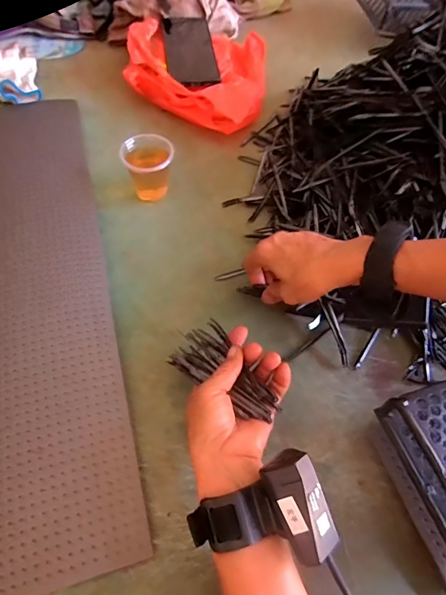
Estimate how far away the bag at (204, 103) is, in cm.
64.4
